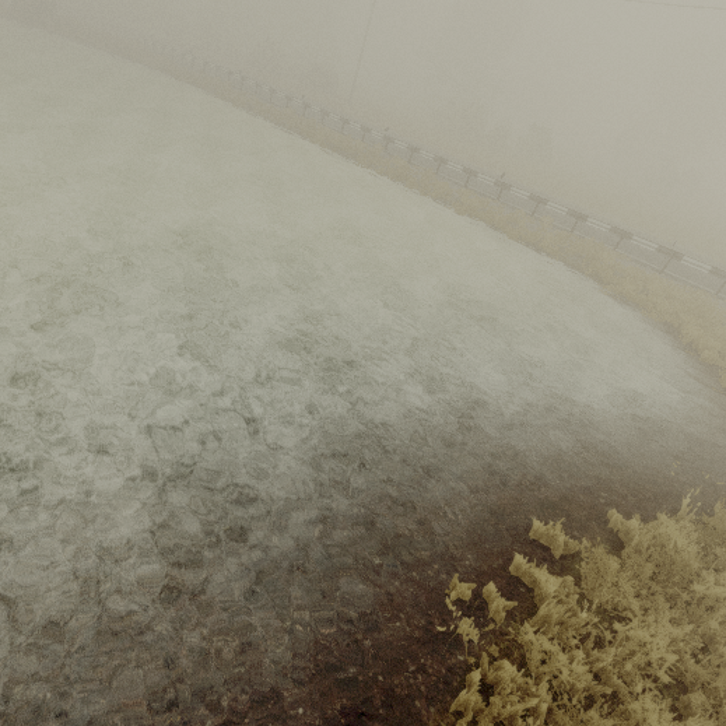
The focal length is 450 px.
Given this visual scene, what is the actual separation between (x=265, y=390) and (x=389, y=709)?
4.49 meters

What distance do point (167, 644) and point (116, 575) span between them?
88 cm

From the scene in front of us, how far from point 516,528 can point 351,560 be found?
2430 mm

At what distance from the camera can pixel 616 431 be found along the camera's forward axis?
29.3 ft

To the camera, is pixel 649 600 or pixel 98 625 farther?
pixel 649 600

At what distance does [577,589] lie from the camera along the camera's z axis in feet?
18.1

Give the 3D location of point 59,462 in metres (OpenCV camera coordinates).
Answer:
(-3.68, 1.19, 5.26)

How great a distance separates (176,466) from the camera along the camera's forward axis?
5643 millimetres

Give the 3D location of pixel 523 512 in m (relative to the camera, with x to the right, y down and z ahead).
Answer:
(2.24, 2.09, 6.51)

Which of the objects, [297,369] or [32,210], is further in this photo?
[32,210]

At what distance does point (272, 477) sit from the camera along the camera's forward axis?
5859mm

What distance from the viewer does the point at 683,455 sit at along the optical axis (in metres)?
8.85

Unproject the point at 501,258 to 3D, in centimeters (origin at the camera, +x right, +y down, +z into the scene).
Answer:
(513, -396, 1692)

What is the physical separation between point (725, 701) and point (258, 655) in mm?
4367

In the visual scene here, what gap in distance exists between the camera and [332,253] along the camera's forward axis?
516 inches

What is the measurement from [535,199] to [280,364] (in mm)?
18579

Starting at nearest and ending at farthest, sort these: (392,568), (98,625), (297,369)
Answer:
1. (98,625)
2. (392,568)
3. (297,369)

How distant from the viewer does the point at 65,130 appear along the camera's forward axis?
16.7 meters

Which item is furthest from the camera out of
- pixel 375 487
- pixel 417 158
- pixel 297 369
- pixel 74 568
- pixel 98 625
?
pixel 417 158

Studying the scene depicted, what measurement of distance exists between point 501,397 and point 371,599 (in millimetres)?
5073

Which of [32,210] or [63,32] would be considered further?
[63,32]
